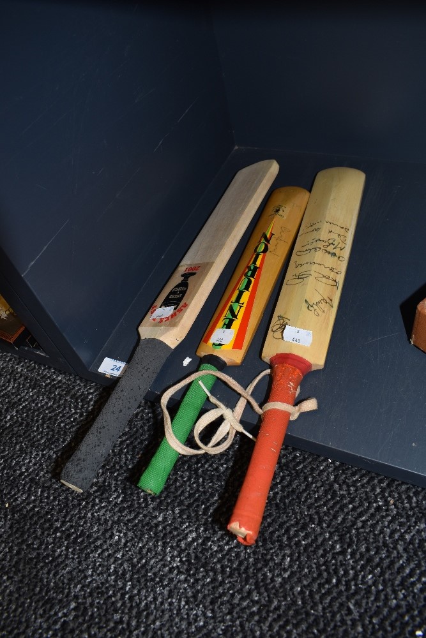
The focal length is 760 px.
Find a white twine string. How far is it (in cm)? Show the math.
Position in the image: (224, 413)
Opposite edges: (164, 427), (315, 399)
Apparent span = sqrt((315 - 164)^2 + (427 - 399)^2) = 154 px
Actual span: about 14.0 cm
Distance = focal length * actual span / apparent span = 760 * 14.0 / 154 = 69.1 cm
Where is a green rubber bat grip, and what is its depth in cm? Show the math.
Position in the image: (181, 432)
Opposite edges: (147, 491), (211, 366)
Apparent span = sqrt((211 - 147)^2 + (491 - 366)^2) = 140 px
Actual span: about 12.6 cm
Distance = focal length * actual span / apparent span = 760 * 12.6 / 140 = 68.4 cm
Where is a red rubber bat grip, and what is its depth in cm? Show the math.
Position in the image: (266, 449)
Opposite edges: (241, 542), (293, 356)
Apparent span = sqrt((293 - 241)^2 + (542 - 356)^2) = 193 px
Actual span: about 16.3 cm
Distance = focal length * actual span / apparent span = 760 * 16.3 / 193 = 64.2 cm
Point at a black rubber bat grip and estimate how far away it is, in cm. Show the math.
Position in the image: (115, 414)
Opposite edges: (69, 487), (160, 341)
Apparent span = sqrt((160 - 69)^2 + (487 - 341)^2) = 172 px
Actual span: about 15.5 cm
Distance = focal length * actual span / apparent span = 760 * 15.5 / 172 = 68.5 cm
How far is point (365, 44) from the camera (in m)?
0.804
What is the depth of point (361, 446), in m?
0.684
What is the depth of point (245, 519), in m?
0.602
